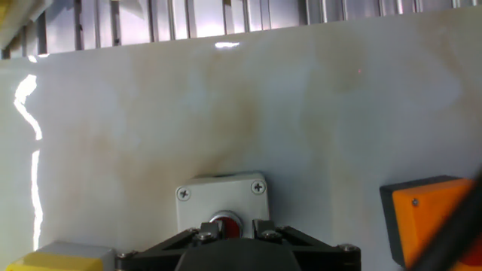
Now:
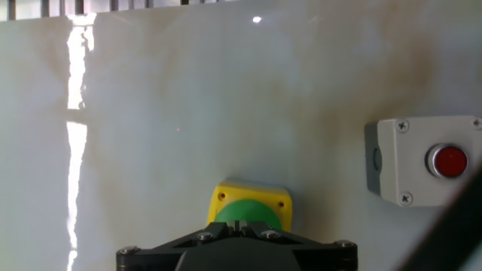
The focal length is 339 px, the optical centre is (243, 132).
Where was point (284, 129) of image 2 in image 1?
[112, 186]
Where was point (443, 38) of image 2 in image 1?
[267, 87]
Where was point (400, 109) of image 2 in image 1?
[227, 160]
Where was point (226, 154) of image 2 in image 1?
[53, 215]
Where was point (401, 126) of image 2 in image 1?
[184, 194]
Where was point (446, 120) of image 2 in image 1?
[228, 186]
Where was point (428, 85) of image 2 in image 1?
[253, 135]
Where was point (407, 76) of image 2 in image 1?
[233, 127]
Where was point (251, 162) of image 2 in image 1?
[79, 222]
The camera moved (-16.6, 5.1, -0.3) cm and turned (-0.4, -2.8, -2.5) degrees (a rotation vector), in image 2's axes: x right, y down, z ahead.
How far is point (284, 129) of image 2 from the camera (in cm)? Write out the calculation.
Match in image 1: (112, 186)
Lens distortion: small
Corrected for the turn = (112, 186) rotated by (0.4, 2.8, 2.5) degrees = (129, 177)
Shift in x = 129 - 284 = -155 px
Pixels from centre = 129 - 243 = -114 px
Depth = (focal length * move right - pixels from centre * move ahead) / shift = (339 * (-16.6) - (-114) * (-0.3)) / (-155) = (-5627.4 - 34.2) / (-155) = -5661.6 / (-155) = 36.5 cm
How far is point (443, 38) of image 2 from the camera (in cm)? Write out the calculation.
Match in image 1: (267, 87)
Lens distortion: small
Corrected for the turn = (267, 87) rotated by (0.4, 2.8, 2.5) degrees = (286, 86)
Shift in x = 286 - 443 = -157 px
Pixels from centre = 286 - 243 = 43 px
Depth = (focal length * move right - pixels from centre * move ahead) / shift = (339 * (-16.6) - 43 * (-0.3)) / (-157) = (-5627.4 - (-12.9)) / (-157) = -5614.5 / (-157) = 35.8 cm
